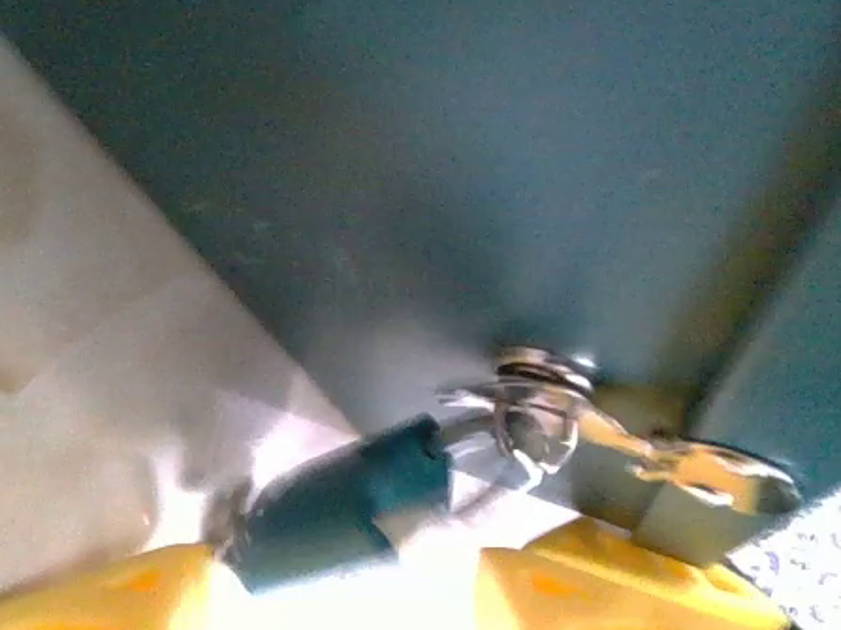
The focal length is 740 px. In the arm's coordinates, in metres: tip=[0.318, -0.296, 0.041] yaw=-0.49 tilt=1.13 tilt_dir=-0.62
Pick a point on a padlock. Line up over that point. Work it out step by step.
Padlock: pixel (333, 506)
Where the gripper would land: (167, 512)
Error right in the picture ≈ 0.008 m
Error up in the picture ≈ 0.004 m
Picture right, in the arm's axes = (cos(yaw), sin(yaw)) = (cos(-0.49), sin(-0.49)) = (0.882, -0.471)
Picture up, in the arm's axes = (-sin(yaw), cos(yaw)) = (0.471, 0.882)
Move = error right × picture right + error up × picture up = 0.008 × (0.882, -0.471) + 0.004 × (0.471, 0.882) = (0.009, 0.000) m
Goal = tip + move = (0.318, -0.296) + (0.009, 0.000) = (0.327, -0.296) m
Distance to move = √(0.009² + 0.000²) = 0.009 m
Lined up before the move (within 0.02 m)? 0.009 < 0.02, so yes
